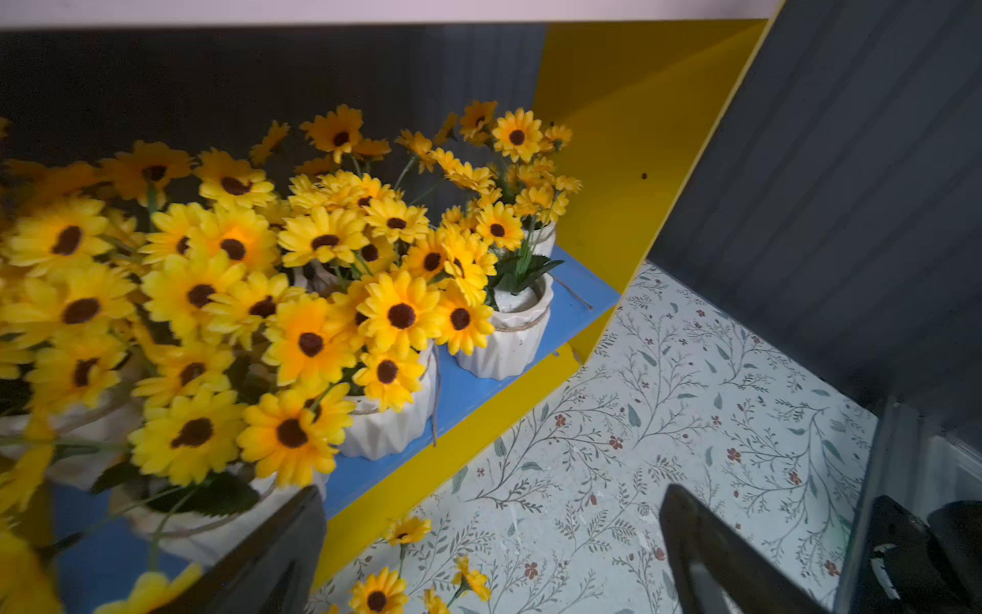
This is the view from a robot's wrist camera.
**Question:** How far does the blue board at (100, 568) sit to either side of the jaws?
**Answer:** left by 22.7 centimetres

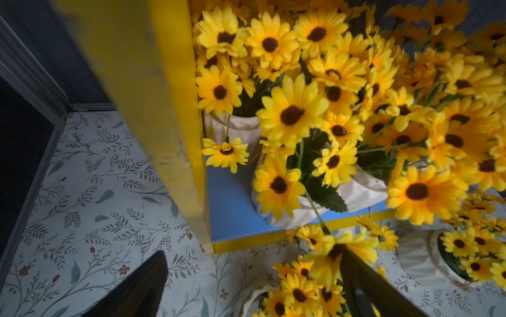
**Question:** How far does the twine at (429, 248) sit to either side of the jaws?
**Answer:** right by 31.8 centimetres

